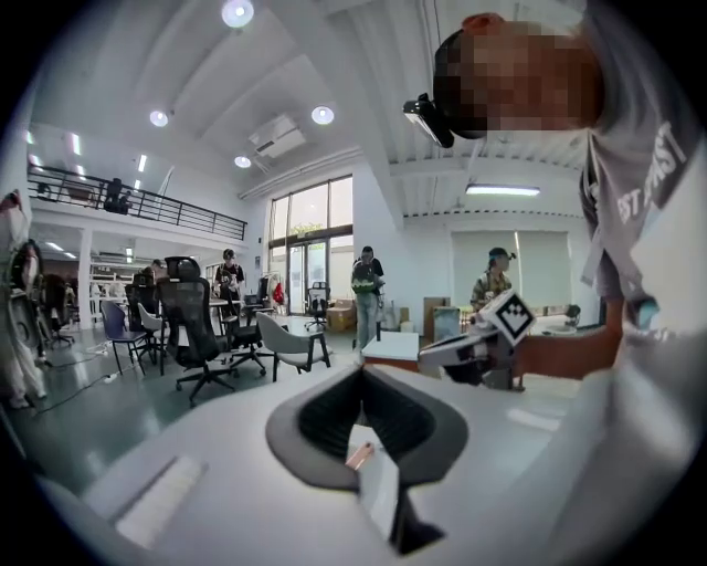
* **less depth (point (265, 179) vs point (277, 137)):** point (277, 137)
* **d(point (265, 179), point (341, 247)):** 4.08 m
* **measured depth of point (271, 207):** 5.79 m
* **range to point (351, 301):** 4.02 m
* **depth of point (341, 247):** 4.93 m
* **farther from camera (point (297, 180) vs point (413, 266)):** point (297, 180)
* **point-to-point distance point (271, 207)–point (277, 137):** 2.80 m
